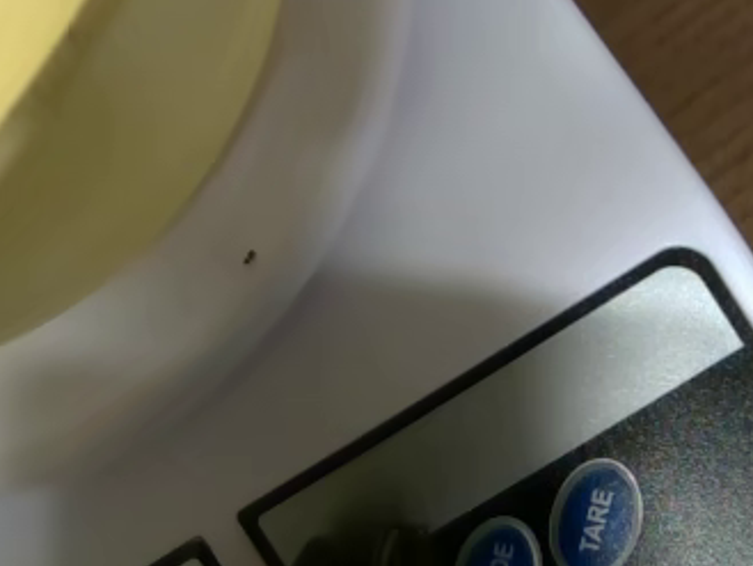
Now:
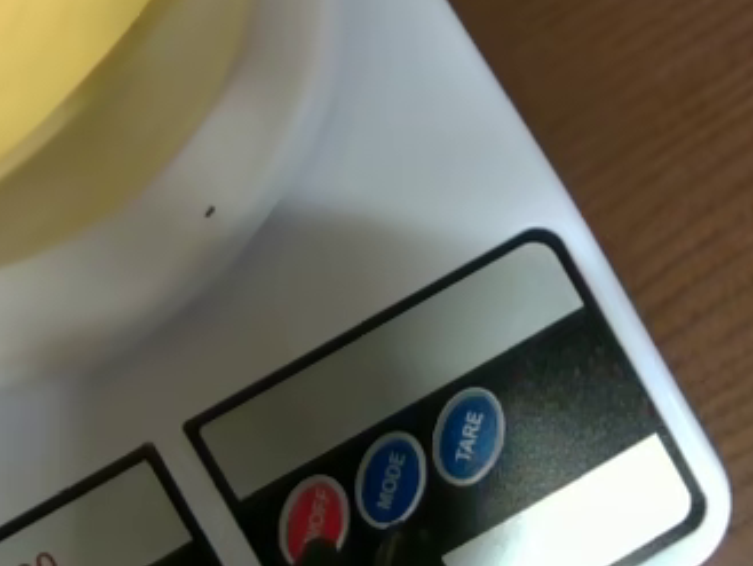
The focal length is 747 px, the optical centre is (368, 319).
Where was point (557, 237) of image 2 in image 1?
[704, 257]
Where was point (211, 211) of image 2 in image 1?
[251, 257]
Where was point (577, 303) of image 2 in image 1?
[735, 343]
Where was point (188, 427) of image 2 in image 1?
[244, 517]
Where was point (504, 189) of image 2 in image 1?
[633, 201]
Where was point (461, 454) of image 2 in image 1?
[586, 544]
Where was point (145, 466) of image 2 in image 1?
[195, 564]
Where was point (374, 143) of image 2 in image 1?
[456, 148]
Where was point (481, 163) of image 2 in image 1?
[598, 165]
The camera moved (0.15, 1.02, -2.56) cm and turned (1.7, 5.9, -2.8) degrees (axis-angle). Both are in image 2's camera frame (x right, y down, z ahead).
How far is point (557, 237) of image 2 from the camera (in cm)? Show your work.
Same point in image 1: (704, 257)
Lens distortion: small
Without the rotation = (704, 257) rotated by (-1.7, -5.9, 2.8) degrees = (617, 295)
Parallax in x = 617 - 557 = 60 px
Pixels from centre = 617 - 368 = 249 px
Depth = (focal length * move right - pixels from centre * move ahead) / parallax = (747 * 0.15 - 249 * (-2.56)) / 60 = (112.05 - (-637.44)) / 60 = 749.49 / 60 = 12.5 cm
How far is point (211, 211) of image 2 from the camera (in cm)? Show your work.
Same point in image 1: (251, 257)
Lens distortion: small
Without the rotation = (251, 257) rotated by (-1.7, -5.9, 2.8) degrees = (174, 271)
Parallax in y = 271 - 211 = 60 px
Pixels from centre = 271 - 319 = -48 px
Depth = (focal length * move down - pixels from centre * move ahead) / parallax = (747 * 1.02 - (-48) * (-2.56)) / 60 = (761.94 - 122.88) / 60 = 639.06 / 60 = 10.7 cm
